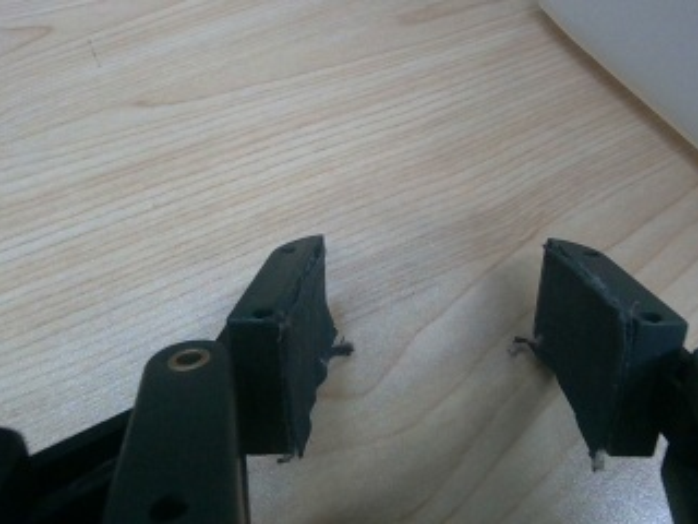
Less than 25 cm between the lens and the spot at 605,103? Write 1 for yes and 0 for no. 1
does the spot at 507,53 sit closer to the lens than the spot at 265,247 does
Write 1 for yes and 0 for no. 0
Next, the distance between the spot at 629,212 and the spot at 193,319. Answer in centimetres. That's roughly 11.3 cm.
